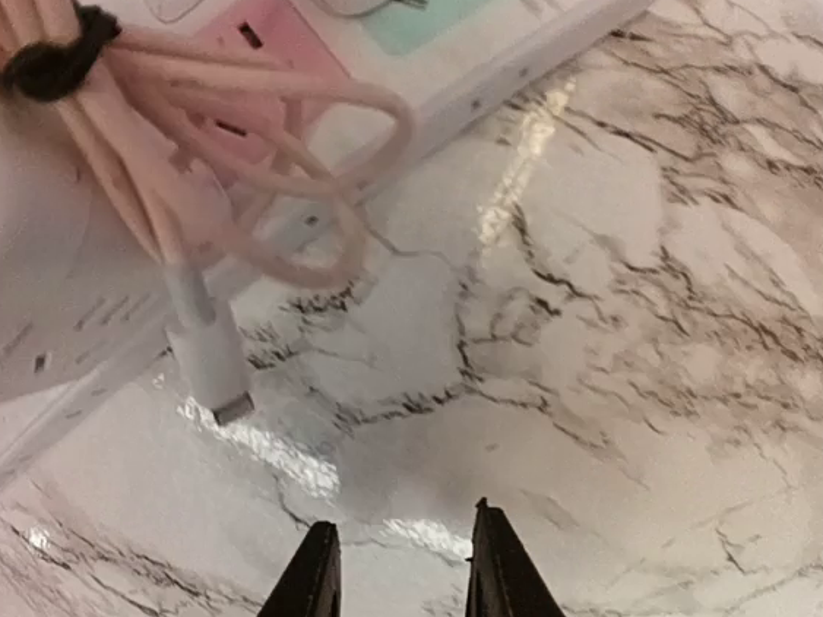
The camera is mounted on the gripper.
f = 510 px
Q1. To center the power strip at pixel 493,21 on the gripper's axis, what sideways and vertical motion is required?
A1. 19 mm right; 95 mm up

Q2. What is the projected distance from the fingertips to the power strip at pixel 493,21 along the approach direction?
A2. Roughly 37 mm

